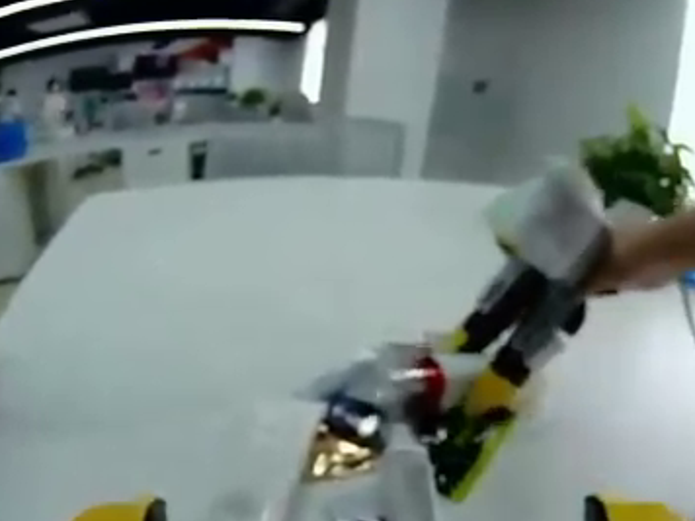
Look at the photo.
**Question:** Depth to pixel (446,315), please. Give it in metres. Digits only.
**Answer:** 0.494

**Question:** what depth is pixel (243,94) at
Give it in metres. Digits only.
**Answer:** 4.806

**Question:** Determine whether pixel (465,223) or pixel (282,492) is closer to the camera.
**Answer:** pixel (282,492)

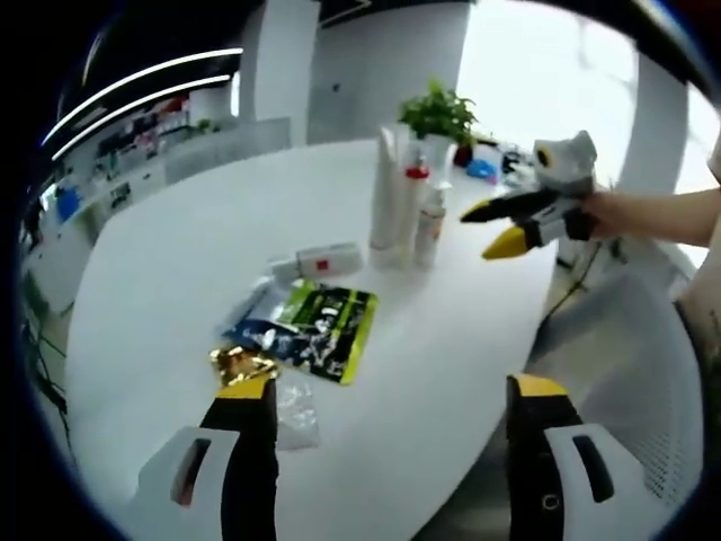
**Question:** Depth to pixel (328,206), please. Give it in metres. Digits only.
**Answer:** 0.473

**Question:** what depth is pixel (395,371) at
Give it in metres. Digits only.
**Answer:** 0.216

**Question:** Determine whether pixel (208,322) or pixel (205,171) is closer to the camera.
**Answer:** pixel (208,322)

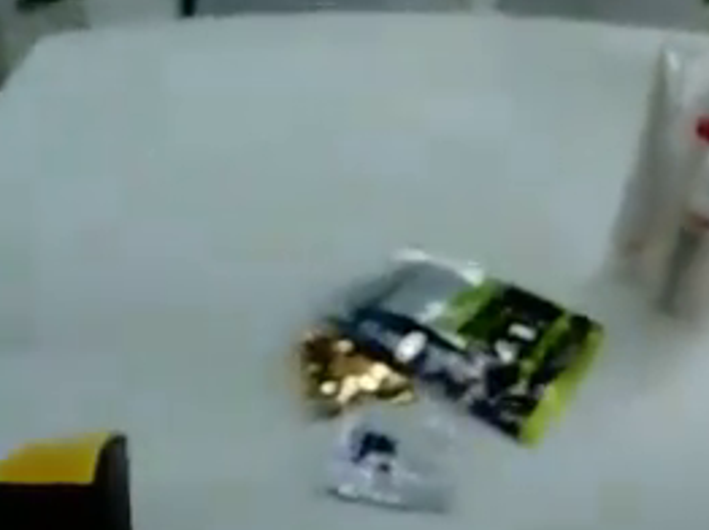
**Question:** Depth to pixel (204,79), please. Give it in metres. Digits only.
**Answer:** 0.742

**Question:** what depth is pixel (531,344) at
Give it in metres. Digits only.
**Answer:** 0.350

**Question:** Determine whether pixel (277,22) or pixel (115,423) is closer to the camera.
**Answer:** pixel (115,423)

